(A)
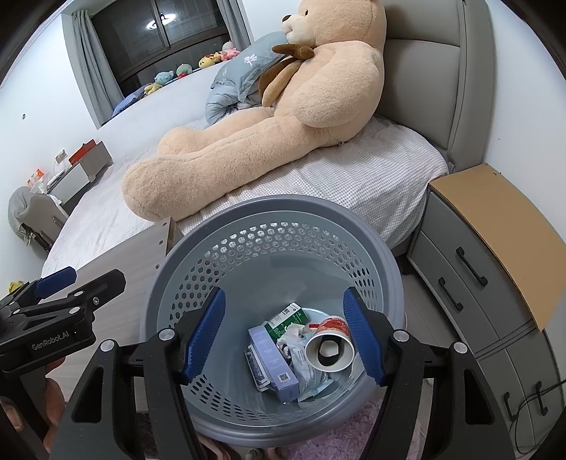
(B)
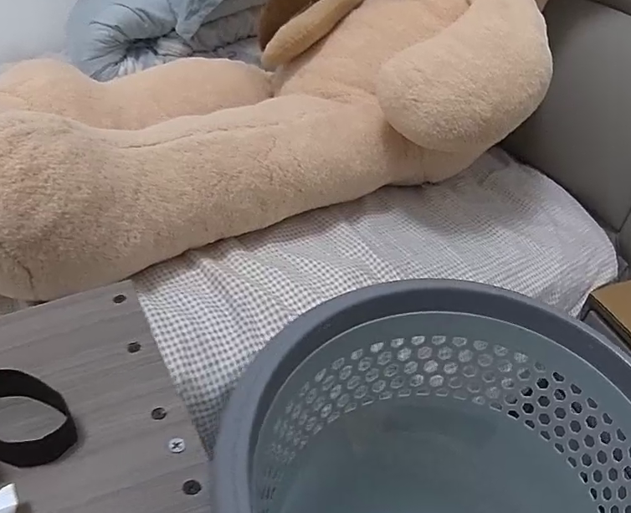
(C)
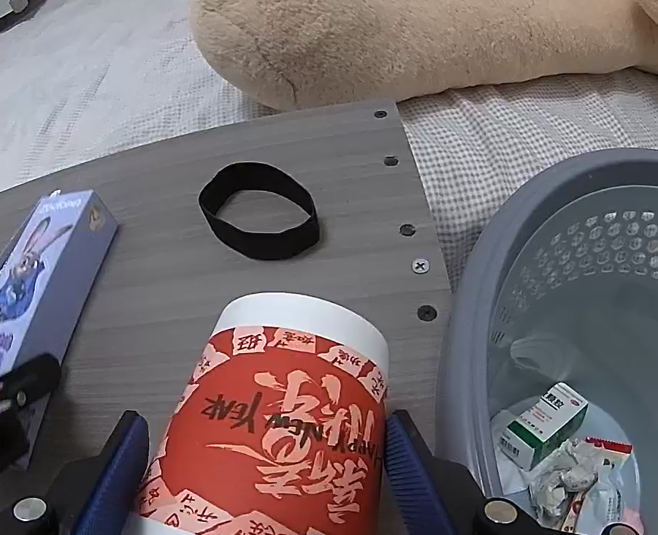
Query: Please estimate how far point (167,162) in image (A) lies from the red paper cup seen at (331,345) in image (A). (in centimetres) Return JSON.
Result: {"estimate_cm": 49.6}
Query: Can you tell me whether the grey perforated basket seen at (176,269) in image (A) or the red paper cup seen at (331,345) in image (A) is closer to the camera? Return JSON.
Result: {"estimate": "grey perforated basket"}
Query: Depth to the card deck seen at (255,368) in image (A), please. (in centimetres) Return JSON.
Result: {"estimate_cm": 32.8}
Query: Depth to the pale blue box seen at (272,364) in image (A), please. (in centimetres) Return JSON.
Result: {"estimate_cm": 29.3}
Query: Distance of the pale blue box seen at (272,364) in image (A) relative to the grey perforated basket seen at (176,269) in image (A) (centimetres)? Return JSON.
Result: {"estimate_cm": 19.7}
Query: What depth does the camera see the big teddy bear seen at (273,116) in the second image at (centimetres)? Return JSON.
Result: {"estimate_cm": 57.0}
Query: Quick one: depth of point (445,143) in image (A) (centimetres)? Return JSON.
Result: {"estimate_cm": 49.9}
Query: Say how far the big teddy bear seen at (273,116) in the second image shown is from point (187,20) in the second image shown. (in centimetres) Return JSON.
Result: {"estimate_cm": 49.1}
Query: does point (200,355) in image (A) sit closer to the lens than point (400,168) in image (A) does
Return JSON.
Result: {"estimate": true}
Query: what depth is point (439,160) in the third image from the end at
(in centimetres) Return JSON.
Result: {"estimate_cm": 48.2}
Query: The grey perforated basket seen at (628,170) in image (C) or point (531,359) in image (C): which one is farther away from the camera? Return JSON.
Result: {"estimate": "point (531,359) in image (C)"}
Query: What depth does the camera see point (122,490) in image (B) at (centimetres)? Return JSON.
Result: {"estimate_cm": 19.9}
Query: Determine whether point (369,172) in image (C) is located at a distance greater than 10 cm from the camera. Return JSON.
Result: {"estimate": true}
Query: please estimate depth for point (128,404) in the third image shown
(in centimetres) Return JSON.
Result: {"estimate_cm": 17.8}
